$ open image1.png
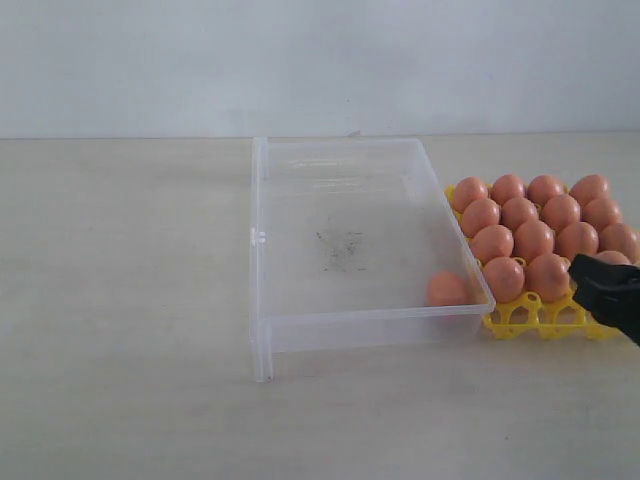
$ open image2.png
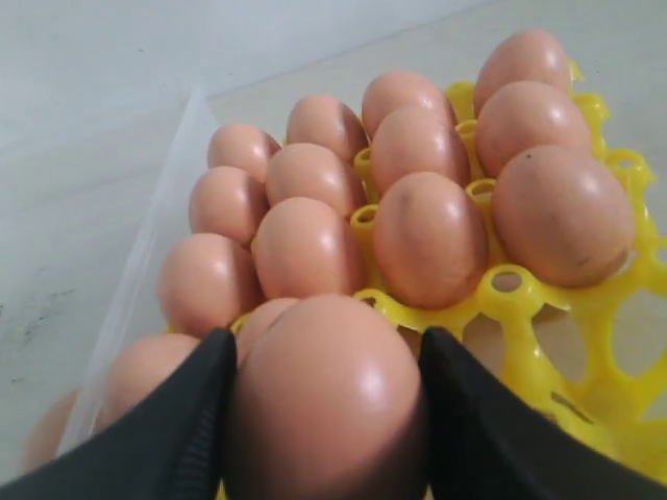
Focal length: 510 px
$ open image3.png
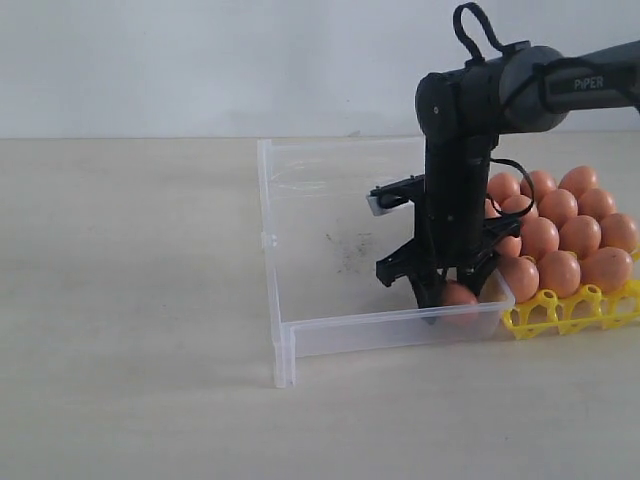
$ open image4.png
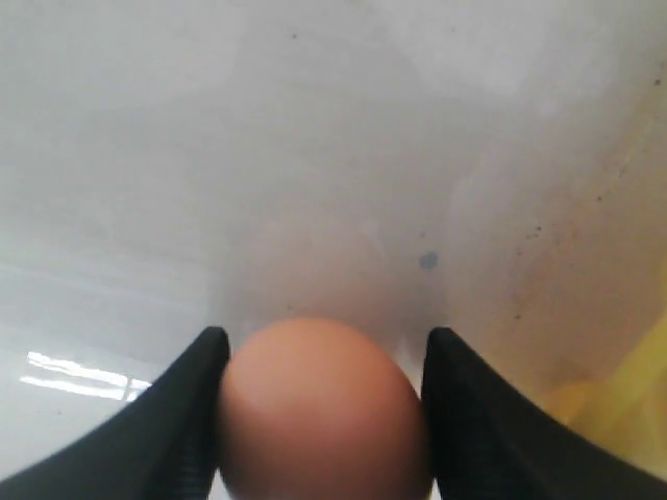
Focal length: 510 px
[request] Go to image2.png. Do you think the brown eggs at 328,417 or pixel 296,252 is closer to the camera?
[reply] the brown eggs at 328,417
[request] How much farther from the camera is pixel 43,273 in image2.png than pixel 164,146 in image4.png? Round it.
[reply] 0.28 metres
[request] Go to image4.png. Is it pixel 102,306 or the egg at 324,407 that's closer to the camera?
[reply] the egg at 324,407
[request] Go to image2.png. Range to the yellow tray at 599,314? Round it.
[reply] 0.16 metres
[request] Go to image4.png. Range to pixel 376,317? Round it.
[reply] 0.12 metres
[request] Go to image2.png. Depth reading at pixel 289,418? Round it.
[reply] 0.09 metres
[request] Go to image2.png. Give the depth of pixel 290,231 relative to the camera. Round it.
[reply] 0.20 metres
